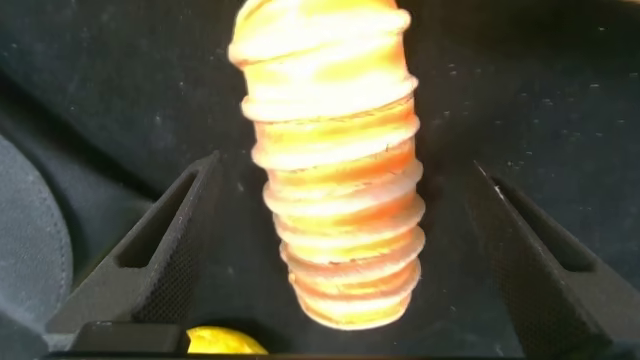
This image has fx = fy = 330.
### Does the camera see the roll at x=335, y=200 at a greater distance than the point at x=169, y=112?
nope

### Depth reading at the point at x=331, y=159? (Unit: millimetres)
101 mm

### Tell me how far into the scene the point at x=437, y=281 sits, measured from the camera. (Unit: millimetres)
178 mm

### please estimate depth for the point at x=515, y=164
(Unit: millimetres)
153 mm

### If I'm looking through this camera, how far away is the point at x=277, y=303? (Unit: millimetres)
179 mm

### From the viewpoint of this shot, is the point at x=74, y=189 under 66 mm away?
nope

